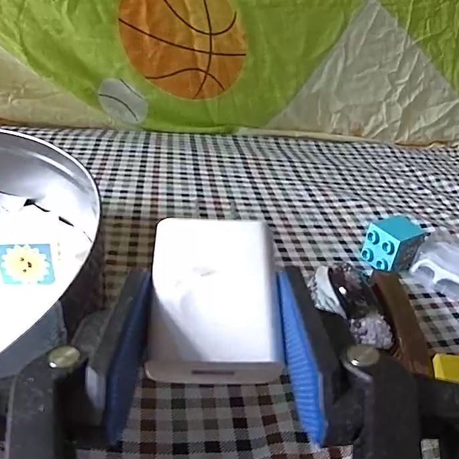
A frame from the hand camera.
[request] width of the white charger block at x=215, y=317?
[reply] approx. 3.4 centimeters
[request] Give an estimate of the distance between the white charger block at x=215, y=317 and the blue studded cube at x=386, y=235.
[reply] approx. 21.2 centimeters
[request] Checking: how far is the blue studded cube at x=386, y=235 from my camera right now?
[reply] approx. 27.6 centimeters
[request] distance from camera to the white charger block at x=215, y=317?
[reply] approx. 10.5 centimeters
